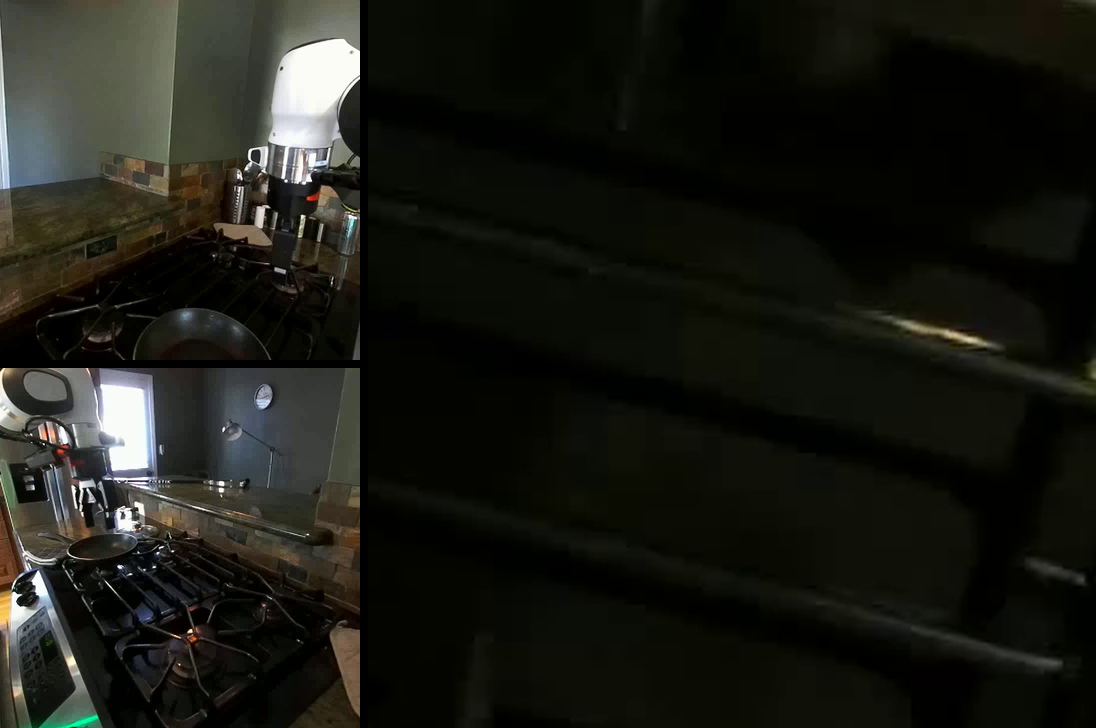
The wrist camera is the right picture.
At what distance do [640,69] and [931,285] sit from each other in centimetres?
6.7

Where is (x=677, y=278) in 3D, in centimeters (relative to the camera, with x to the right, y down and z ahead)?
(-1.0, -1.5, 31.0)

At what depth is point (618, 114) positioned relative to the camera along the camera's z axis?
12.79 inches

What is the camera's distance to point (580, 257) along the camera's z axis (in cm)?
30.9

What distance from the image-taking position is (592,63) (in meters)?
0.325

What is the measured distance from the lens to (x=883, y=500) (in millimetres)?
342

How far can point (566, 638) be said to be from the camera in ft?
1.152

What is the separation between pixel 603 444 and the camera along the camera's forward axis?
0.346m

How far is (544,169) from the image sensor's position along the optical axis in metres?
0.331

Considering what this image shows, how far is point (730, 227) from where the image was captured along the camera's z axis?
33.0 cm

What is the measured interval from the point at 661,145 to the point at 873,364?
0.057m

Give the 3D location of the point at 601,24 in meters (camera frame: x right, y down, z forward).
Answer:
(-0.024, -0.061, 0.323)

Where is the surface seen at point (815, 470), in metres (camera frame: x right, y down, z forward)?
(0.016, 0.021, 0.342)

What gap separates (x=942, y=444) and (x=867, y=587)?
1.28 inches

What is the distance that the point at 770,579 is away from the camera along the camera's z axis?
1.090 feet
